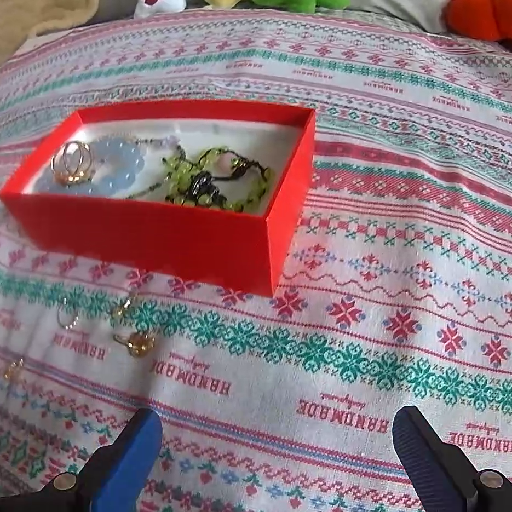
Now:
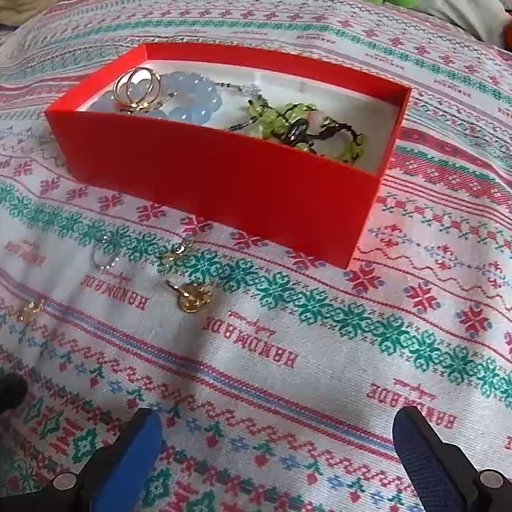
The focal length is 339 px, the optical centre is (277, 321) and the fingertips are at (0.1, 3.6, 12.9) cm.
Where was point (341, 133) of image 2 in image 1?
[250, 171]
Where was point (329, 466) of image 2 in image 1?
[268, 478]
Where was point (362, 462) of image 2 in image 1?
[300, 472]
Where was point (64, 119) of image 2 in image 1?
[14, 201]
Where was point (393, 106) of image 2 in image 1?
[299, 131]
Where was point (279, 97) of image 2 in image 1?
[196, 144]
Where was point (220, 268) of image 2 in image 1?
[160, 316]
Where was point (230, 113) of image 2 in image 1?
[153, 170]
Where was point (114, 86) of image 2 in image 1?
[52, 161]
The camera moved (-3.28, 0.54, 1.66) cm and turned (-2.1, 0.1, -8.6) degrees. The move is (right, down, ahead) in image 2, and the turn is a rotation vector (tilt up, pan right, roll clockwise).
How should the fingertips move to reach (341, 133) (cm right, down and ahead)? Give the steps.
In image 1: (250, 171)
Lens distortion: too large to triangulate
Depth by eye ≈ 14.5 cm
Right of the camera ≈ 3.1 cm
Down from the camera ≈ -9.2 cm
Offset = (right, down, depth) - fingertips = (3.1, -9.2, 14.5) - (0.1, 3.6, 12.9) = (3.0, -12.8, 1.6) cm
Between the fingers? no
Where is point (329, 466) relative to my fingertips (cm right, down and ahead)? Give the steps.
In image 1: (268, 478)
Lens distortion: too large to triangulate
Depth by eye ≈ 11.4 cm
Right of the camera ≈ 1.9 cm
Down from the camera ≈ 5.3 cm
Offset = (right, down, depth) - fingertips = (1.9, 5.3, 11.4) - (0.1, 3.6, 12.9) = (1.8, 1.7, -1.5) cm
Between the fingers? maybe
